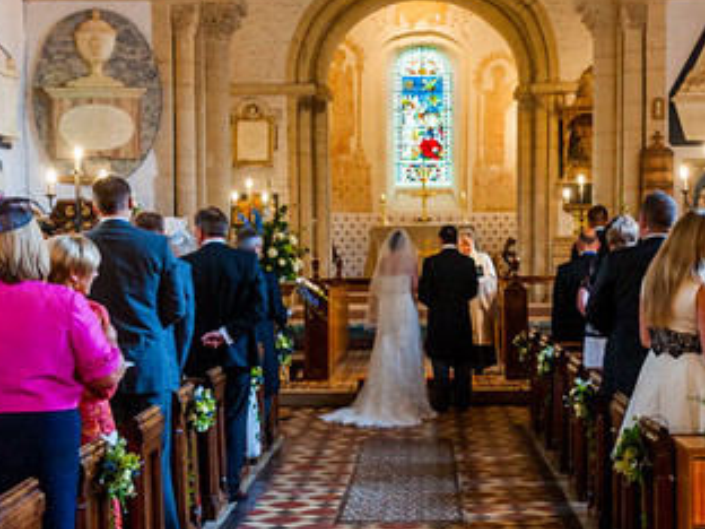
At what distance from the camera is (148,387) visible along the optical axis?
6.15 metres

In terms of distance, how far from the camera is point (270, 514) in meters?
7.56

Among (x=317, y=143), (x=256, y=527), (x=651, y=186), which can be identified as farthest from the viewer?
(x=317, y=143)

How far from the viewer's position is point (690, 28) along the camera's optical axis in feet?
42.3

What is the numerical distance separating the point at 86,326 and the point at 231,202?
13.3 m

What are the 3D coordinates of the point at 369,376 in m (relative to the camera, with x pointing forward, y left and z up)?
(11.31, -0.16, -1.02)

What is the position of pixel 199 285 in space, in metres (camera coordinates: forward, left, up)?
(7.86, 0.94, -0.14)

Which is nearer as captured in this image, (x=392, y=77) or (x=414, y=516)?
(x=414, y=516)

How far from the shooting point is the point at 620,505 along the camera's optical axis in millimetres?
6201

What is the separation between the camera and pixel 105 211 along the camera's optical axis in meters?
6.52

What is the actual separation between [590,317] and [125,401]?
2.52 metres

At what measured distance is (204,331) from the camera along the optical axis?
7.95 m

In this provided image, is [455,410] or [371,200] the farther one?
[371,200]

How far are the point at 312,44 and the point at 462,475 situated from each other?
1364cm

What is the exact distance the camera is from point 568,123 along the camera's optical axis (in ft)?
68.8

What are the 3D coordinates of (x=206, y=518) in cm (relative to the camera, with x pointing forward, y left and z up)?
(729, 84, -148)

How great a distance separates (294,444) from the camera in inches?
401

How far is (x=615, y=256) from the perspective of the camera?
21.5 feet

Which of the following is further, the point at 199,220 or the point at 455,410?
the point at 455,410

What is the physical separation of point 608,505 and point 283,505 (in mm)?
2180

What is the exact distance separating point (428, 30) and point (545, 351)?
1673 cm

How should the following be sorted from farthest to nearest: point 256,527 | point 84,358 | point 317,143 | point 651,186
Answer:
point 317,143
point 651,186
point 256,527
point 84,358

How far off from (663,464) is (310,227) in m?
16.5
